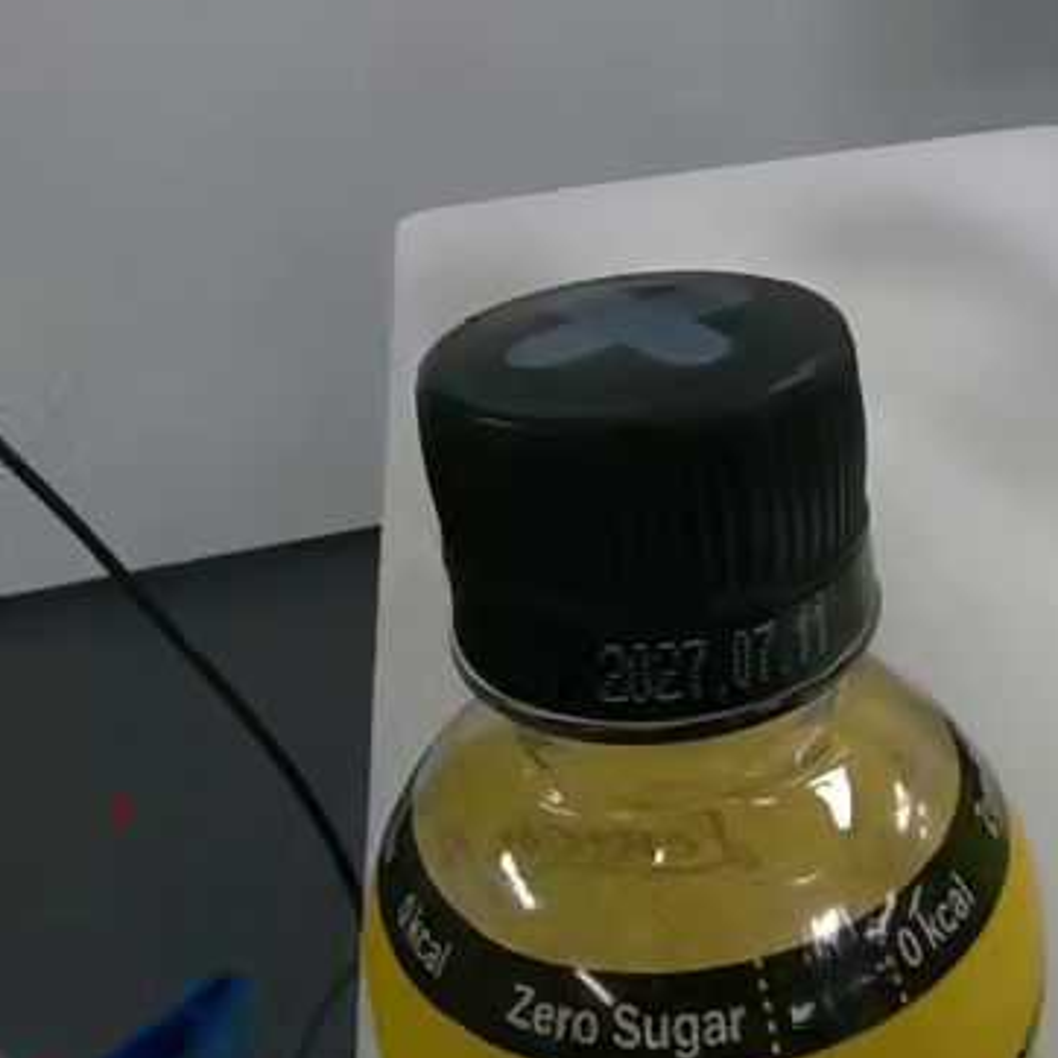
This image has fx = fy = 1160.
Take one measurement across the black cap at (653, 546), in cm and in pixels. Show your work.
Actual size ~ 3.3 cm
Edges: (626, 275), (672, 731)
Size in the image = sqrt((672 - 626)**2 + (731 - 275)**2) = 458 px
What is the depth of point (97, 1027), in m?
1.228
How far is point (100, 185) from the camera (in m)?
1.626
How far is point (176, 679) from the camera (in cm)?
174.2
